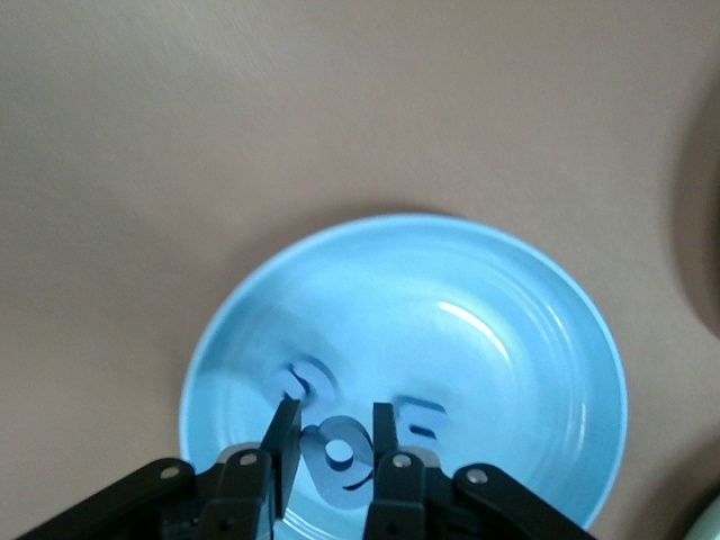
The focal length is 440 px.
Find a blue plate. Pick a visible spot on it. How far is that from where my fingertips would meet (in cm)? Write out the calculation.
Where the fingertips would meet: pixel (336, 439), depth ≈ 16.4 cm
Blue plate: pixel (435, 315), depth ≈ 20.4 cm
Ahead = object depth − fingertip depth = 20.4 − 16.4 = 4.0 cm
Right of the fingertips ≈ 4.4 cm
Down from the fingertips ≈ -4.3 cm
Distance = √(ahead² + right² + down²) = √(4.0² + 4.4² + (-4.3)²) = 7.3 cm
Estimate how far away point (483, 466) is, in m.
0.11
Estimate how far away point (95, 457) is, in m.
0.22
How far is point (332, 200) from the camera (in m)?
0.20
